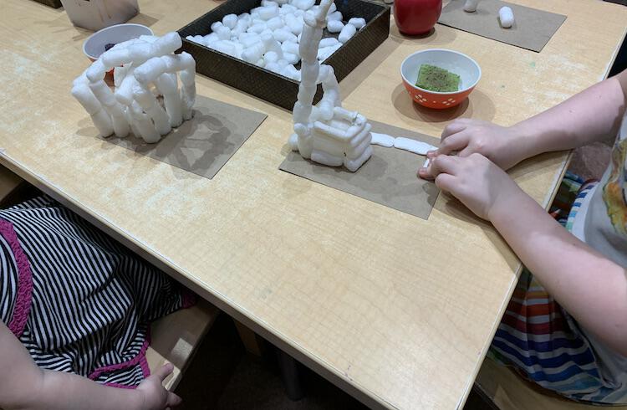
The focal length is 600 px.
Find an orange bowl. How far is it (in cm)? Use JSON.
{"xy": [444, 63], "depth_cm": 89.9}
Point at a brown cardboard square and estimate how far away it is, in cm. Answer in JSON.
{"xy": [200, 137], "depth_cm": 83.9}
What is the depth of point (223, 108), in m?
0.881
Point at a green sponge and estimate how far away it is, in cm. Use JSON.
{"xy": [437, 79], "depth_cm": 86.5}
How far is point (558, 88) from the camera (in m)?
0.857
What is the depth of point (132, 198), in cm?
76.8
